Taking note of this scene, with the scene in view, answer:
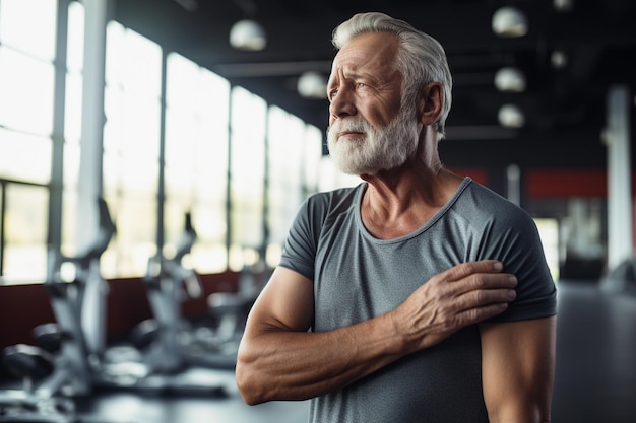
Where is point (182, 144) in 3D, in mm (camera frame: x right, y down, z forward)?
(-1645, -813, 8688)

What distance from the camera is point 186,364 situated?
5.69 metres

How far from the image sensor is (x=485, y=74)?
11.2 m

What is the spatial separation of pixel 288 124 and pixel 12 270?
26.0ft

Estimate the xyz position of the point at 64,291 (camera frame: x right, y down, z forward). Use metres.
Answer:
(-1.57, 0.50, 4.43)

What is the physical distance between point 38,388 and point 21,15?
116 inches

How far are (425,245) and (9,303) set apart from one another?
5.15 m

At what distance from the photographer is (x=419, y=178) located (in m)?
1.22

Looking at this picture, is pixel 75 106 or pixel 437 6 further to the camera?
pixel 437 6

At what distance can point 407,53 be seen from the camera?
118 centimetres

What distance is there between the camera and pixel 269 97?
11859 mm

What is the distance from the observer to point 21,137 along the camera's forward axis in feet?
18.3

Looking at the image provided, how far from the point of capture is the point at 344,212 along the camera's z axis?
1.24 meters

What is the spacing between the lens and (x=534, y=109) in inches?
477

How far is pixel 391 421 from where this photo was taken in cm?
107

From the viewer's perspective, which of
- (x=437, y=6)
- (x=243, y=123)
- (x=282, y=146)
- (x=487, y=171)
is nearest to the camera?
(x=437, y=6)

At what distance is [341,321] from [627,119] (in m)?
13.0

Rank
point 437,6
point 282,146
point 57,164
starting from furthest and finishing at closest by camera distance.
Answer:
point 282,146 → point 437,6 → point 57,164

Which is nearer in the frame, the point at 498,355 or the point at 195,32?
the point at 498,355

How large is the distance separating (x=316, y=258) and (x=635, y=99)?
13.4 m

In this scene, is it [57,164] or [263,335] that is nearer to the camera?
[263,335]

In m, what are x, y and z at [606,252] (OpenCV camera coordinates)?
(6.64, 0.94, 16.52)

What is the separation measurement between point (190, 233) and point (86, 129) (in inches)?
61.4
